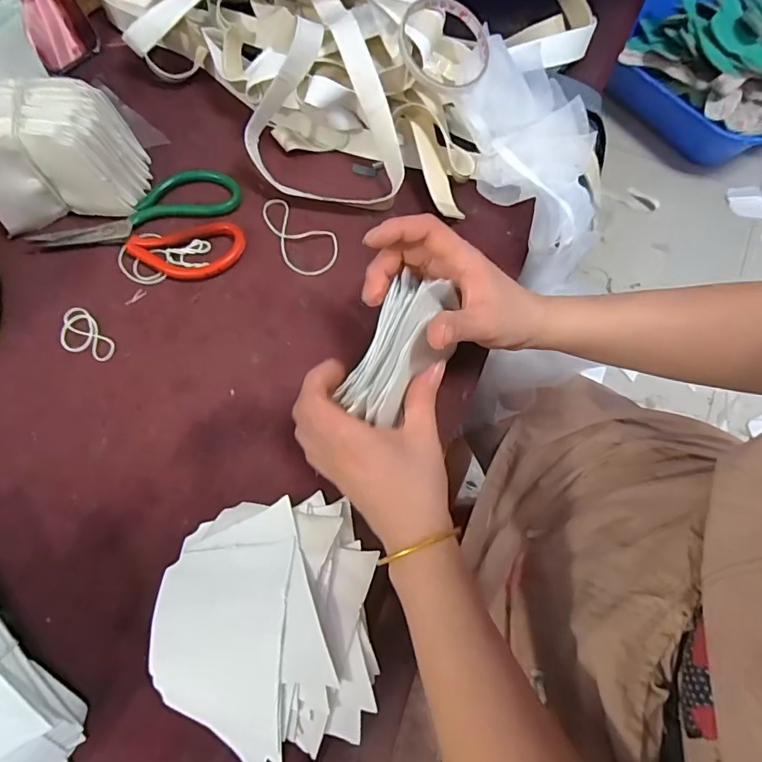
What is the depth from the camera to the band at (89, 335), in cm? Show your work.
Opposite edges: (60, 329), (116, 347)
Actual size parallel to the image plane: about 4.9 cm
Size in the image = sqrt((116 - 60)^2 + (347 - 329)^2) = 59 px
Focal length: about 480 px
Depth = focal length * actual size / size in the image = 480 * 4.9 / 59 = 39.9 cm
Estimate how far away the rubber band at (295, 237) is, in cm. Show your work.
Opposite edges: (262, 209), (337, 259)
Actual size parallel to the image plane: about 8.3 cm
Size in the image = sqrt((337 - 262)^2 + (259 - 209)^2) = 90 px
Depth = focal length * actual size / size in the image = 480 * 8.3 / 90 = 44.3 cm
